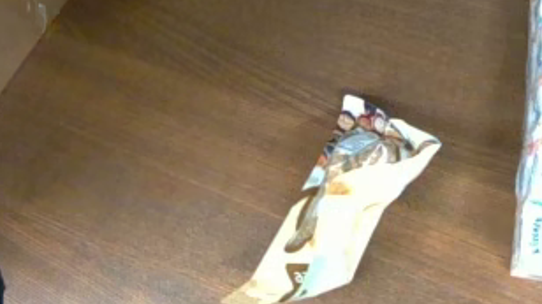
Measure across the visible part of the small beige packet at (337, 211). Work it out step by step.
True span ≈ 17.6 cm
Edge pixels: (284, 302), (393, 119)
Apparent span = √((393 - 284)² + (302 - 119)²) = 213 px
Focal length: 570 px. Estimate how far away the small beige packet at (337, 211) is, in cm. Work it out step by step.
Depth = focal length × true span / apparent span = 570 × 17.6 / 213 = 47.1 cm
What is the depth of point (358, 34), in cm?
60.3
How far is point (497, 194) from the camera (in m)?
0.507
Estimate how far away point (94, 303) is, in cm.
51.1
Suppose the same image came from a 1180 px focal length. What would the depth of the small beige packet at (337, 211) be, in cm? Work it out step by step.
Depth = focal length × true span / apparent span = 1180 × 17.6 / 213 = 97.5 cm
